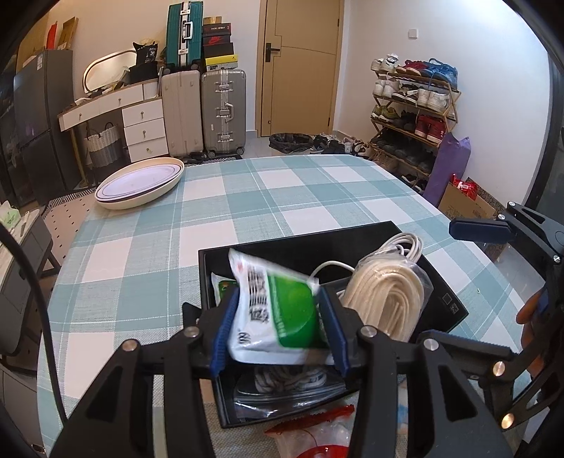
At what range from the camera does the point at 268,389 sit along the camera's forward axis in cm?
10.8

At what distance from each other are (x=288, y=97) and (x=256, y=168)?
79.20 inches

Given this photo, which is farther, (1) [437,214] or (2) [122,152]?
(2) [122,152]

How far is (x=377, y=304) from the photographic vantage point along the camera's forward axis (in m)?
0.117

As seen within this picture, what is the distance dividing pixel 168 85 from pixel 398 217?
1.692m

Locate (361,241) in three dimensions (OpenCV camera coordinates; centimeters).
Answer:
(7.5, 0.7, 19.1)

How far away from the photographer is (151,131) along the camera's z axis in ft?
4.361

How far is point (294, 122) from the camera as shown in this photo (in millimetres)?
2192

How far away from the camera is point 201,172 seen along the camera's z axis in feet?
1.391

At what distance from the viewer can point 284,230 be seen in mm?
291

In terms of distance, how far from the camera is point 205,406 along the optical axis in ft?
0.394

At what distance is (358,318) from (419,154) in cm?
161.0

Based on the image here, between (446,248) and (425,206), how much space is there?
0.129 meters

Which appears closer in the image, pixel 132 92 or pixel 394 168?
pixel 132 92

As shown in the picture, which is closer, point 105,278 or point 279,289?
point 279,289

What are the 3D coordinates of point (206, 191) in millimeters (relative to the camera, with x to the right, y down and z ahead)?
(-133, -76, 363)

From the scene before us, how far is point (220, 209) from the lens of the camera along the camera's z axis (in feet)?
1.051
